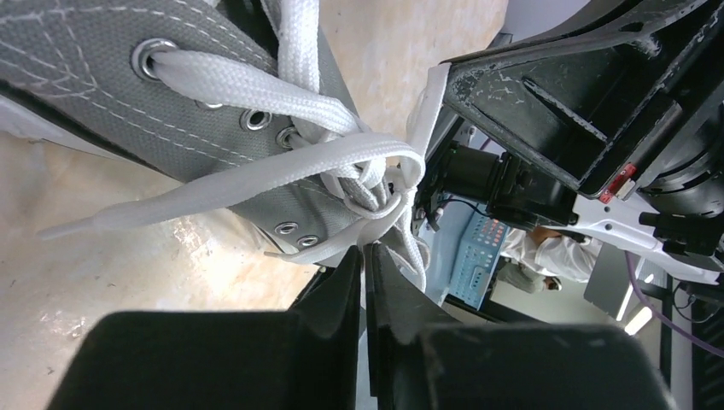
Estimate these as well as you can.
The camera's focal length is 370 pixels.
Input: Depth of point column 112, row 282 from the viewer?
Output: 13.0 cm.
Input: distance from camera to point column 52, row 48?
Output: 6.1 cm.
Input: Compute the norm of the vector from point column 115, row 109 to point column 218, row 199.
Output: 3.0 cm.
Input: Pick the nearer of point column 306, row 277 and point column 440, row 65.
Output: Point column 440, row 65.
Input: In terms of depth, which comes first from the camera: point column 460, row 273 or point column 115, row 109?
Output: Point column 115, row 109.
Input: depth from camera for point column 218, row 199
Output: 9.4 cm.
